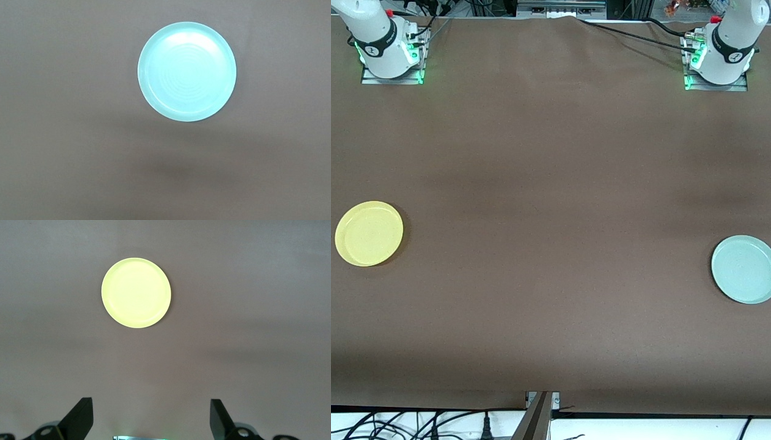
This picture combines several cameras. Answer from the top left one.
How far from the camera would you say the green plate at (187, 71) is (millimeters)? 540mm from the camera.
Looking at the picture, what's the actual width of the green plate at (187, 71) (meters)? roughly 0.187m
